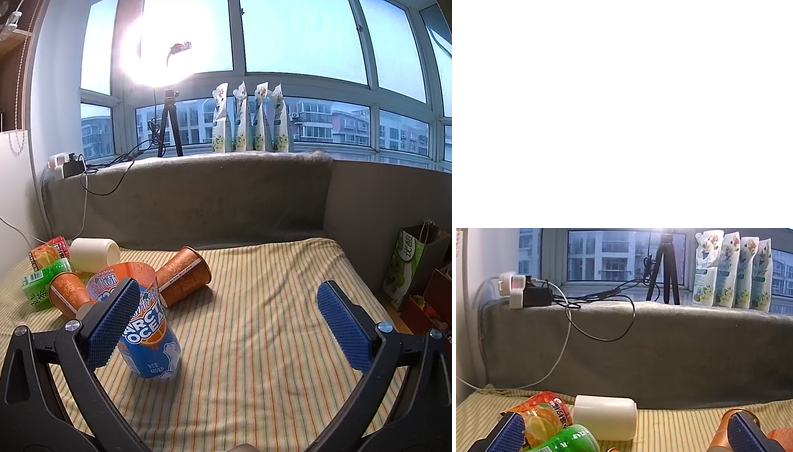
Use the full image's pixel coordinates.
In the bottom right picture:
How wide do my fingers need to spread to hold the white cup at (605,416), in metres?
0.097 m
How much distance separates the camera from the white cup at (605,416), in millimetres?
350 mm
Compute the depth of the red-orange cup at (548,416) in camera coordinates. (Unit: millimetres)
318 mm
